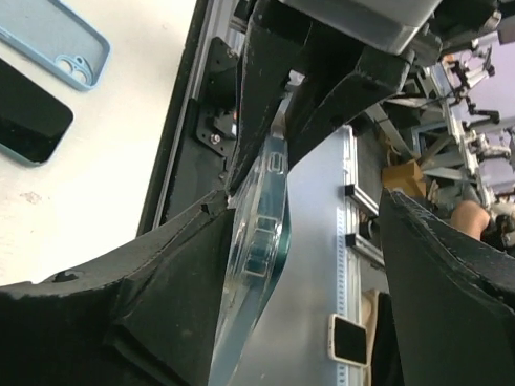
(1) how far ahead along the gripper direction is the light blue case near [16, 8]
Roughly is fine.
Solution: 269 millimetres
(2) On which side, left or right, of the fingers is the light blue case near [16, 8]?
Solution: Left
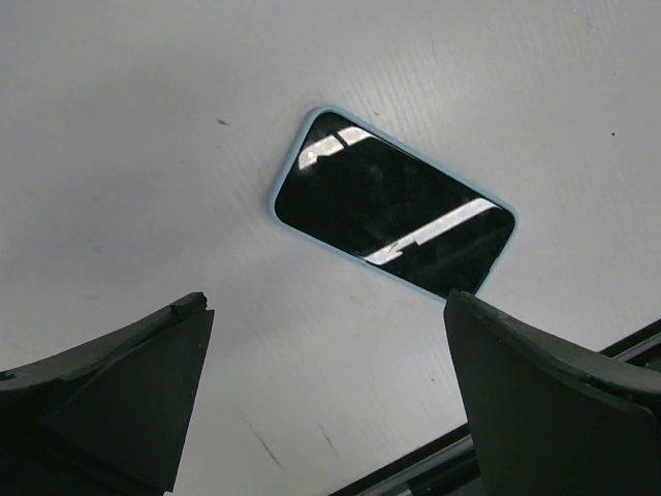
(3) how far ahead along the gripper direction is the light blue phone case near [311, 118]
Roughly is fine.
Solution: 126 millimetres
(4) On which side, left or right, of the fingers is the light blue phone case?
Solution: Left
